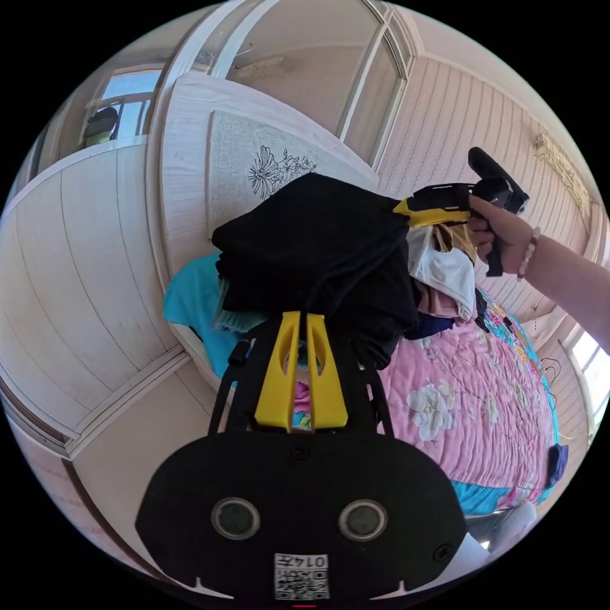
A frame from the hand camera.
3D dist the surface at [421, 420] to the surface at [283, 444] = 45 cm.
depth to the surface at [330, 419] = 6 cm.
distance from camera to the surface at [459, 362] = 49 cm.
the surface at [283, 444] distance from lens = 5 cm.
